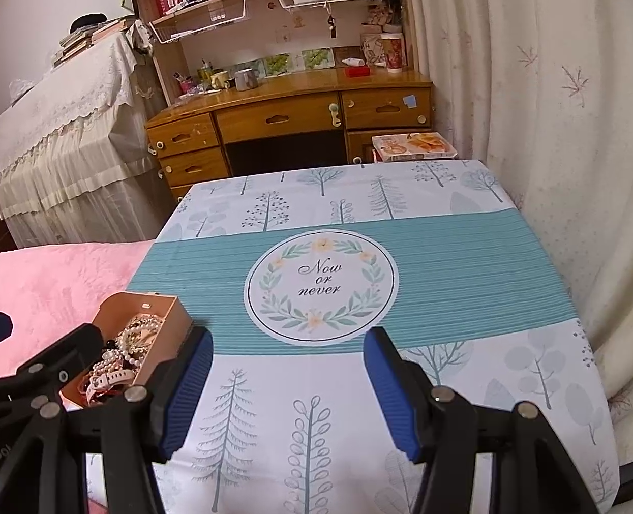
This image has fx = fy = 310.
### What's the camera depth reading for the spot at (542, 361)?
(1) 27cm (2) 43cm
(1)

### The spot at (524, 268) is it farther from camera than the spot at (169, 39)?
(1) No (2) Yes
(1)

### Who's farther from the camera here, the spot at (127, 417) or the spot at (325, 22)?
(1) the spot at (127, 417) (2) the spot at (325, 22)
(2)

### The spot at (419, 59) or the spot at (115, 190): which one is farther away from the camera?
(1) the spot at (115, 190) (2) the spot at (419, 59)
(1)

